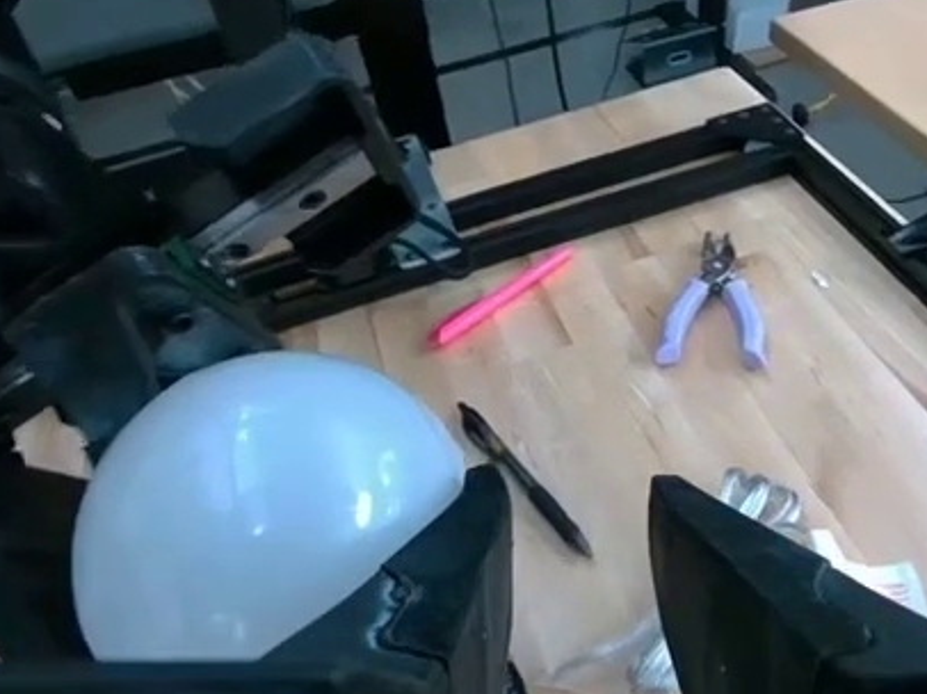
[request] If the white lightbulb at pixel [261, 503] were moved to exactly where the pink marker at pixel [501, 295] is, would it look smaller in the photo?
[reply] Yes.
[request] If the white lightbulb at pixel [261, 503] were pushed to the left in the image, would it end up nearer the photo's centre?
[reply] No.
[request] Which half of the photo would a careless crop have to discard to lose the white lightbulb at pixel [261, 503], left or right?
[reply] Left.
